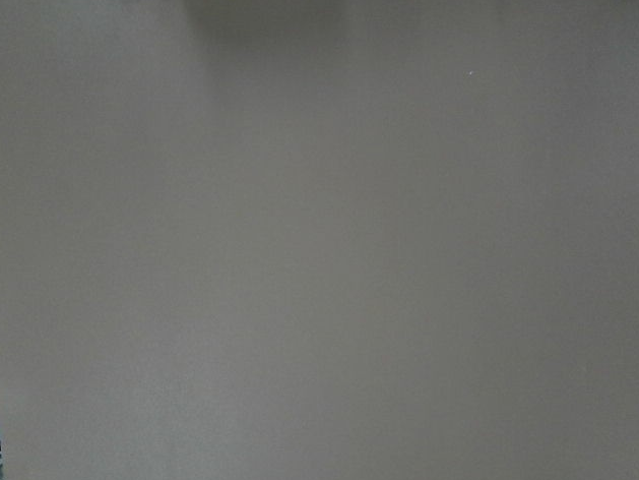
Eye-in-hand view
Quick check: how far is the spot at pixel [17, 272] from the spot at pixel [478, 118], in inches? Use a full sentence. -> The distance from the spot at pixel [17, 272] to the spot at pixel [478, 118] is 15.5 inches.
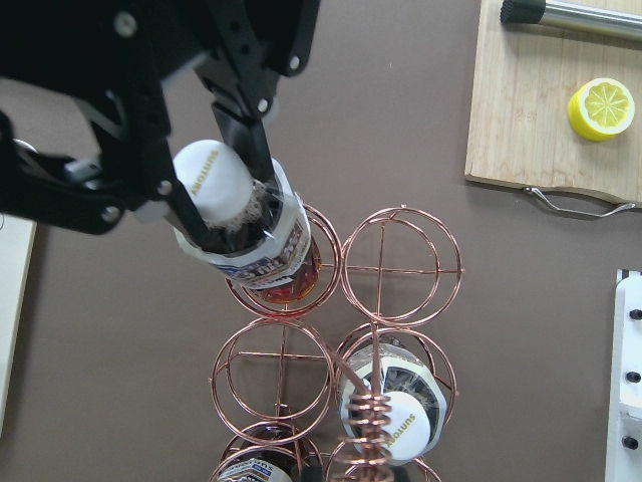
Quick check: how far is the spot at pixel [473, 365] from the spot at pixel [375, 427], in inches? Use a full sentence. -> The distance from the spot at pixel [473, 365] to the spot at pixel [375, 427] is 8.7 inches.
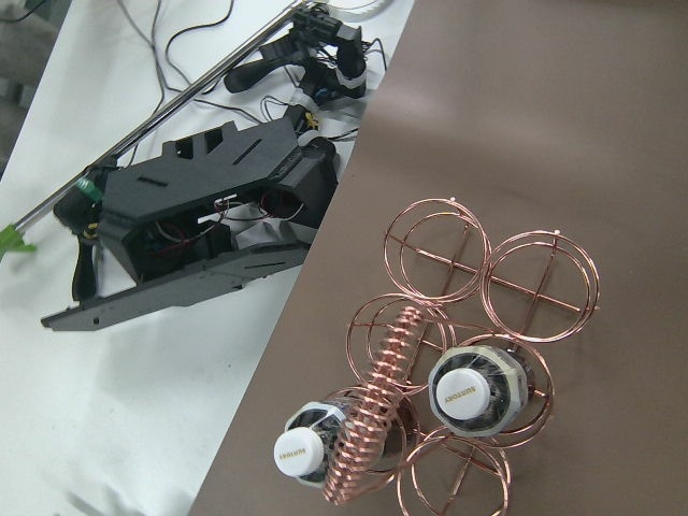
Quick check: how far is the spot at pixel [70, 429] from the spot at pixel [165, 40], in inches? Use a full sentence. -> The distance from the spot at pixel [70, 429] to the spot at pixel [165, 40] is 25.8 inches.
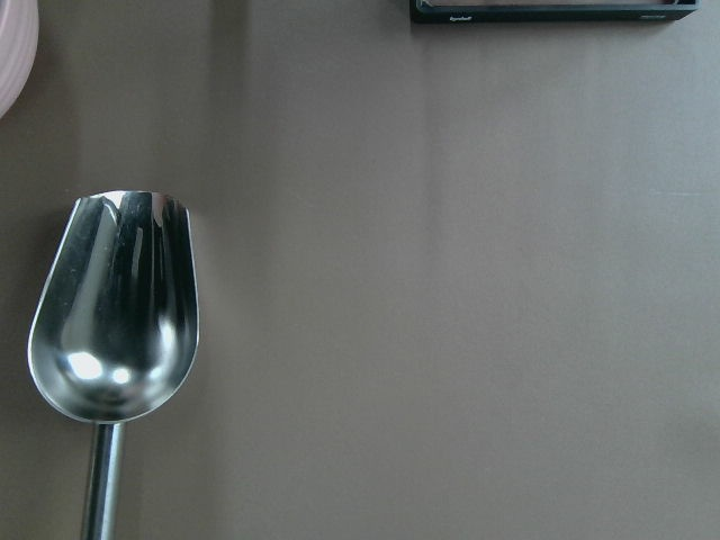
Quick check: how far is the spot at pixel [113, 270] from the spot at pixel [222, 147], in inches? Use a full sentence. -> The distance from the spot at pixel [113, 270] to the spot at pixel [222, 147] is 4.3 inches.
